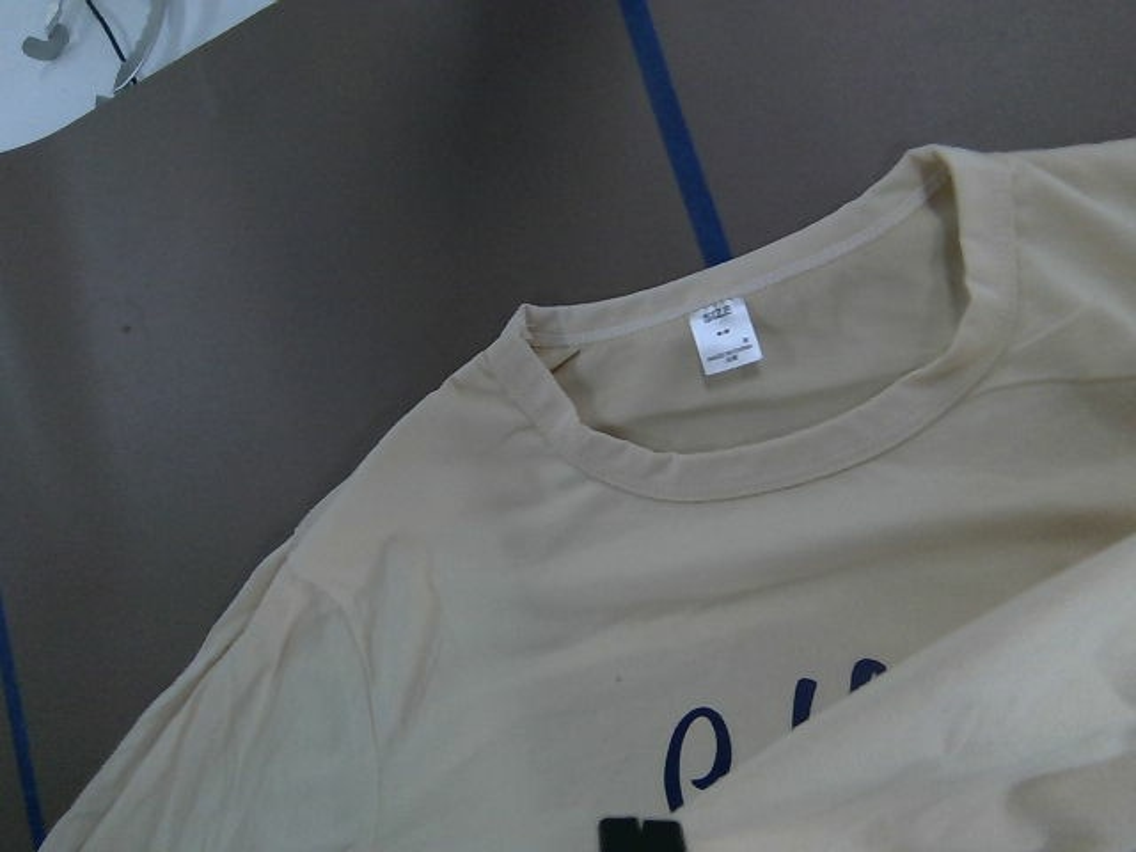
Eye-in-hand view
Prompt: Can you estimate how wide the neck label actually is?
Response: The width across the neck label works out to 21mm.

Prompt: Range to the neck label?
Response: Looking through the camera, the neck label is about 294mm away.

